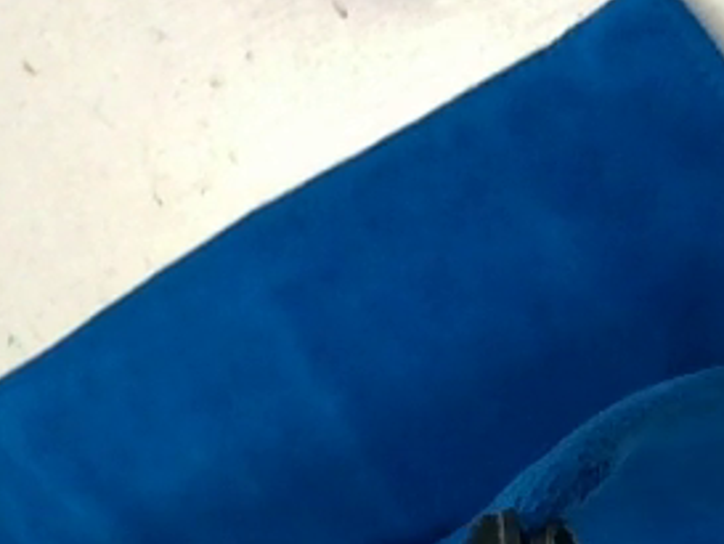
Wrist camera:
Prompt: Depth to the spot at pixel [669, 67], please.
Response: 21.8 cm

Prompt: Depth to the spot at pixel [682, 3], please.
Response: 21.4 cm

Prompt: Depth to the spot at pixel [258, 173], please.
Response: 28.6 cm

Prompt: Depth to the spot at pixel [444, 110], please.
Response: 25.2 cm

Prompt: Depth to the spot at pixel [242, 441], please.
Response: 31.2 cm

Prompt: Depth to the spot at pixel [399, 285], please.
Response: 26.9 cm

